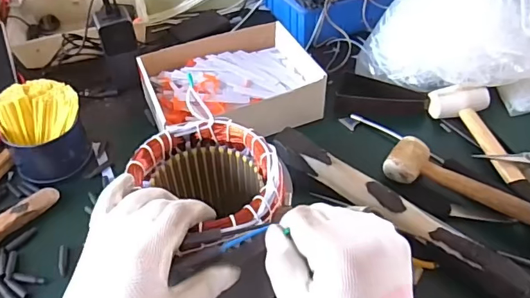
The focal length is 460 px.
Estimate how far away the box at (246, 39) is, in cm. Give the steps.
Edge pixels: (150, 112), (323, 69)
Actual span: about 27.2 cm
Span in the image = sqrt((323 - 150)^2 + (112 - 69)^2) = 178 px
Depth = focal length * actual span / span in the image = 460 * 27.2 / 178 = 70.3 cm
